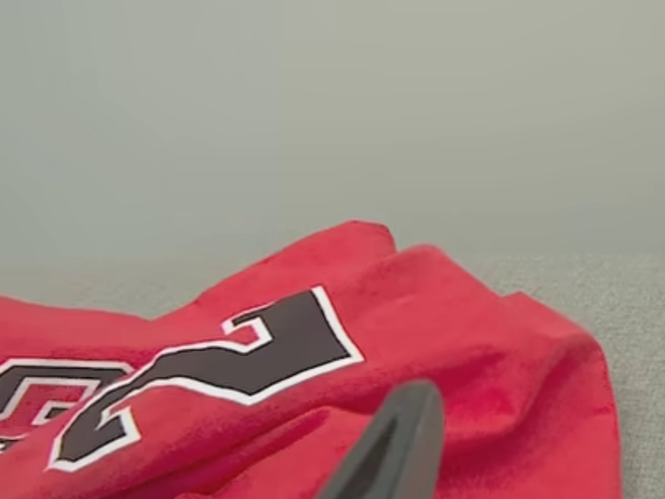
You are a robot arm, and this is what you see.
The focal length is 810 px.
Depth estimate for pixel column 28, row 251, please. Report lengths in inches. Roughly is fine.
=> 42 in from the camera.
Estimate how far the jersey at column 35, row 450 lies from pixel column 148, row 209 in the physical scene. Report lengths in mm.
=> Close to 729 mm.
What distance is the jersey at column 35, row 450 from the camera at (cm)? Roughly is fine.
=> Roughly 23 cm.
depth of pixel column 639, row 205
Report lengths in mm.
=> I'd estimate 671 mm.
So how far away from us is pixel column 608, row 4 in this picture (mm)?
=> Close to 616 mm.
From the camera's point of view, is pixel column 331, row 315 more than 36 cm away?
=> No.
